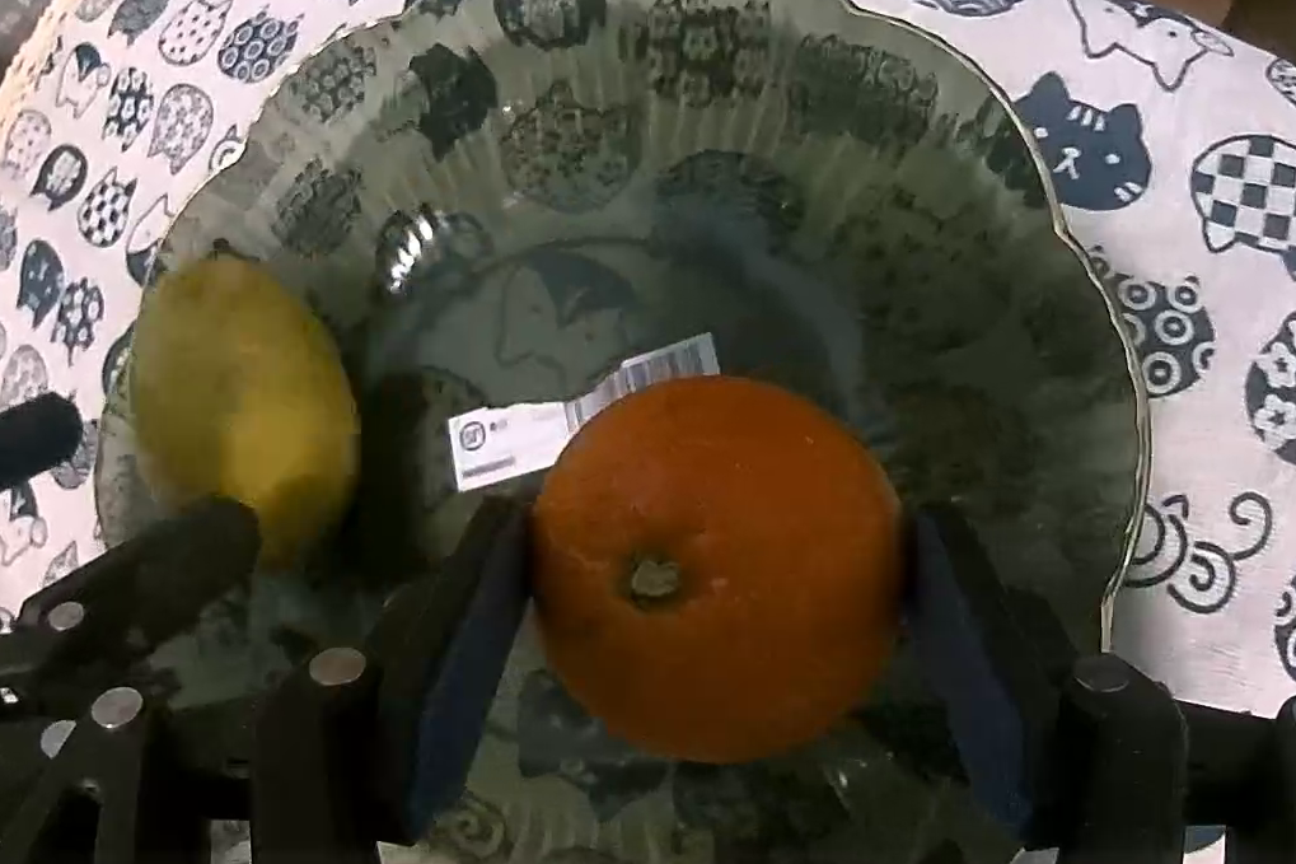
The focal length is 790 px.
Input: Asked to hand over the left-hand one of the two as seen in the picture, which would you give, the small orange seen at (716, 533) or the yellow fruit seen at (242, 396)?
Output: the yellow fruit
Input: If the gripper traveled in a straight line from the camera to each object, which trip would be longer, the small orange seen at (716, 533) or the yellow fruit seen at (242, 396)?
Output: the yellow fruit
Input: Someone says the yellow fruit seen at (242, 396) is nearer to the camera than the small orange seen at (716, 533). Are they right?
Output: no
